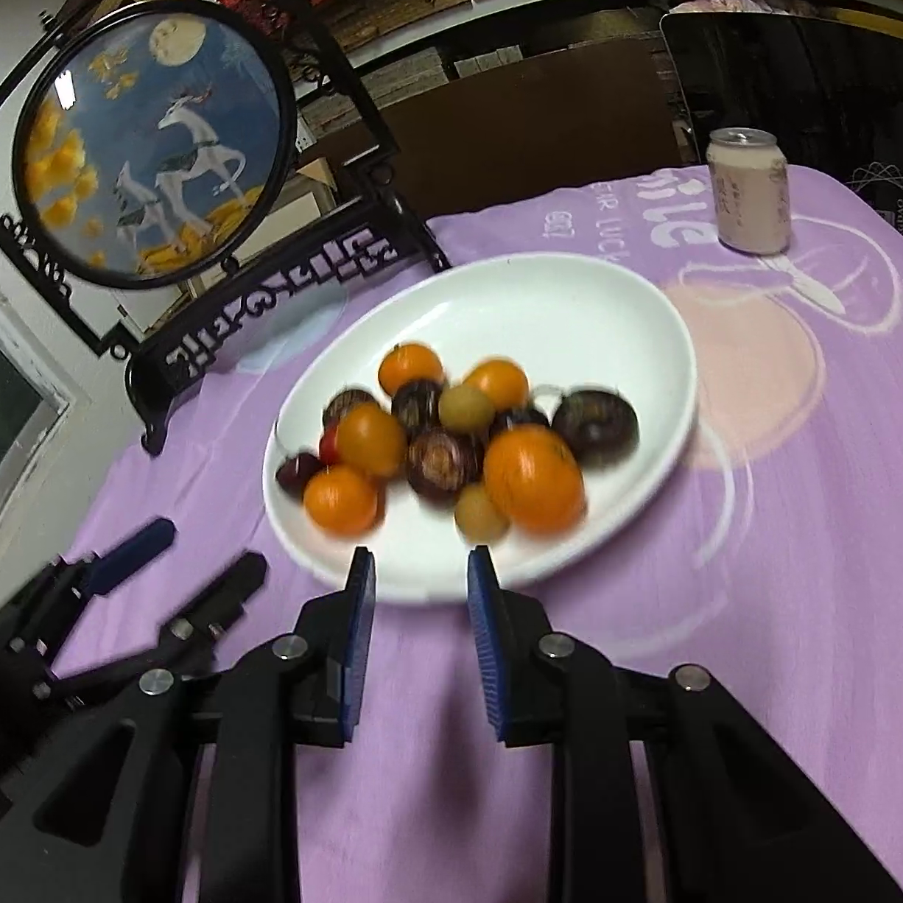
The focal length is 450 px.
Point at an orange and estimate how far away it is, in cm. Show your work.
Pixel: (531, 468)
Endpoints: (508, 430), (559, 532)
Apparent size = √((559 − 508)² + (532 − 430)²) = 114 px
True size ≈ 4.6 cm
Depth = focal length × true size / apparent size = 450 × 4.6 / 114 = 18.2 cm
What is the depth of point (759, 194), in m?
0.213
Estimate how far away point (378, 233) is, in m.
0.417
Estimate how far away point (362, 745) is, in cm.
16.8
